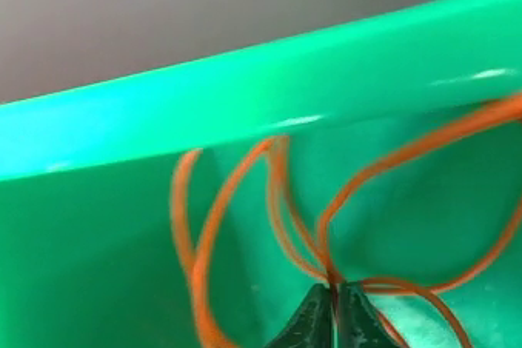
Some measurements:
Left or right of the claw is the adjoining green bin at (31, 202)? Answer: Left.
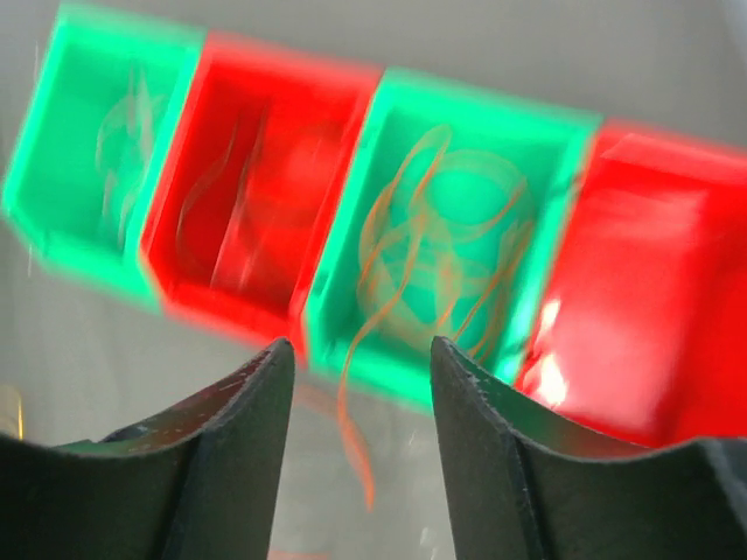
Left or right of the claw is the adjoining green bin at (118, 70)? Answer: Left.
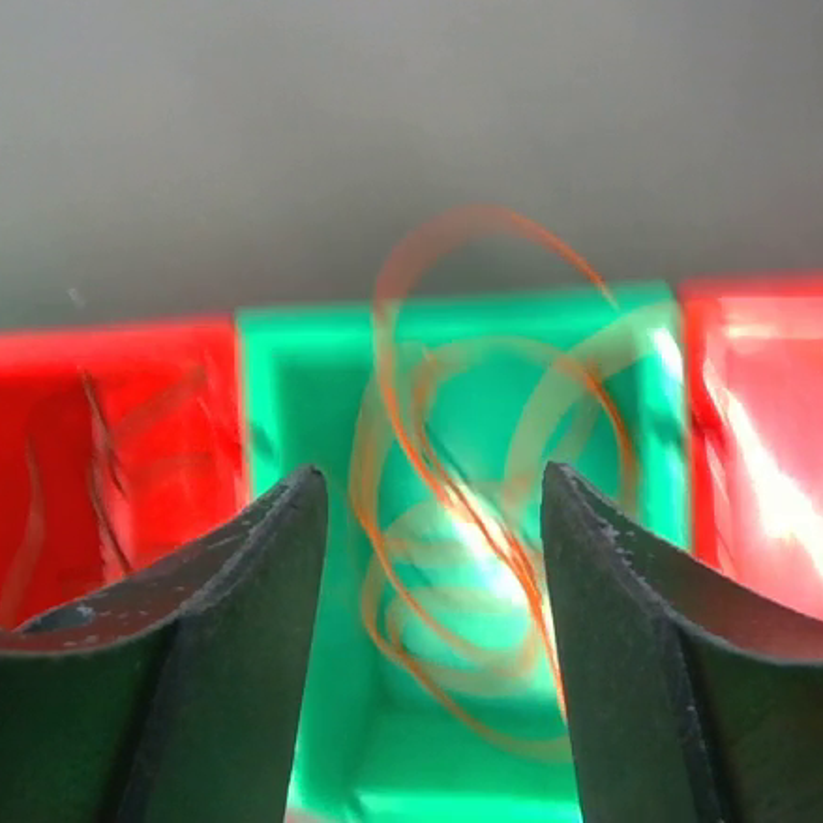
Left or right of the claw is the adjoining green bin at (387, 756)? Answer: Left.
